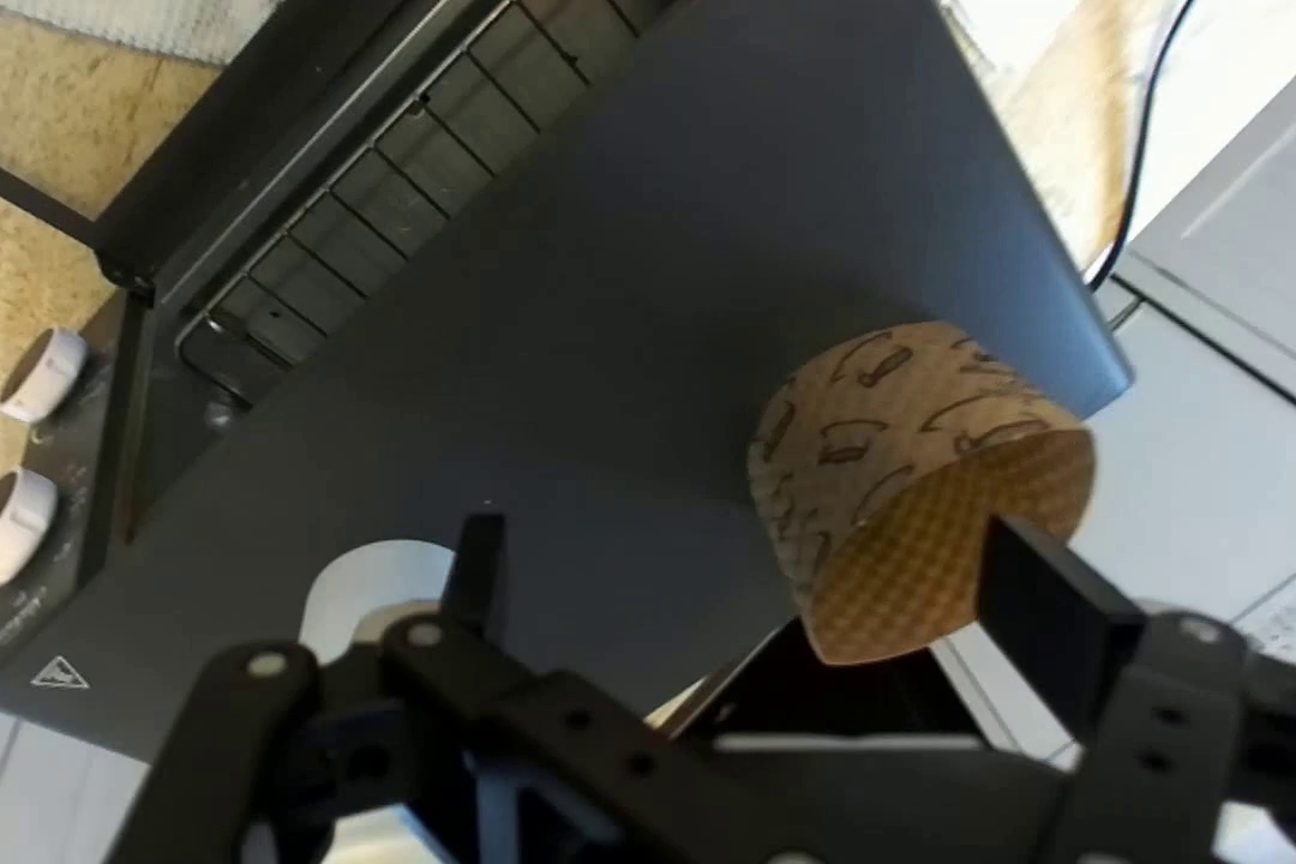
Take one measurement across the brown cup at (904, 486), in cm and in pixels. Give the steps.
Real size ~ 8.4 cm
Edges: (770, 540), (1078, 418)
Size in pixels = sqrt((1078 - 770)**2 + (540 - 418)**2) = 331 px
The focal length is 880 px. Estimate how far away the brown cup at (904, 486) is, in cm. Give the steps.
Distance = focal length * real size / size in pixels = 880 * 8.4 / 331 = 22.3 cm
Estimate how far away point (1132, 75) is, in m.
0.450
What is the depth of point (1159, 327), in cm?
119.7
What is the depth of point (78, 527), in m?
0.292
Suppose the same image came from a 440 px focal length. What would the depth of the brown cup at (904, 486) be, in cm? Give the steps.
Distance = focal length * real size / size in pixels = 440 * 8.4 / 331 = 11.2 cm
